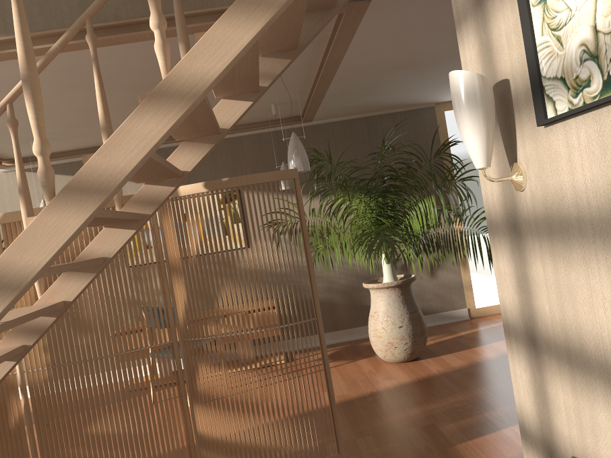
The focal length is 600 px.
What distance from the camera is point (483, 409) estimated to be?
12.5 ft

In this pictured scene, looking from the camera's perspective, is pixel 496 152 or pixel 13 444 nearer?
pixel 496 152

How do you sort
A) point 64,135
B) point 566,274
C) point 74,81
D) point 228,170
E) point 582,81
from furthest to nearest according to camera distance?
point 228,170, point 64,135, point 74,81, point 566,274, point 582,81

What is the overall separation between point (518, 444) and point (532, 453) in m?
1.46

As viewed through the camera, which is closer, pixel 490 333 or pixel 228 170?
pixel 490 333

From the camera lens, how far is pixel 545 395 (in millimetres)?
1723

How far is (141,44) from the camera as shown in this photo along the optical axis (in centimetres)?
331

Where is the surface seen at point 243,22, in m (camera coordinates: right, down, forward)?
(-0.20, -0.65, 1.89)

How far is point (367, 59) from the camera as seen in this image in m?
4.15

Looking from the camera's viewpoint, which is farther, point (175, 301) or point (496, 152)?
point (175, 301)

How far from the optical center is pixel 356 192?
16.7 ft

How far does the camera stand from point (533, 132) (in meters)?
1.53

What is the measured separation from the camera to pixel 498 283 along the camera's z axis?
1933 mm

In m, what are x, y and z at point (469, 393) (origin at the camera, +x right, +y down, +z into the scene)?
(1.14, 1.14, 4.16)

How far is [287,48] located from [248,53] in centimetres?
65

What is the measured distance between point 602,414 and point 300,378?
13.1 feet

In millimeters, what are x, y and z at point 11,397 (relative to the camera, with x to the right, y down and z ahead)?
(-1440, 822, 2913)

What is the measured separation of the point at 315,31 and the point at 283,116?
343cm

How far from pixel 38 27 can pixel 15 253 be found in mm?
1530

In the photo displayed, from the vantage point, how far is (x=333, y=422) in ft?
10.1

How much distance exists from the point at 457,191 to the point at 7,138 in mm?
3823

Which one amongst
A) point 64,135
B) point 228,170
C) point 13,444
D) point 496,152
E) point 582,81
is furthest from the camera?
point 228,170

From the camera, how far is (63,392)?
2.92m
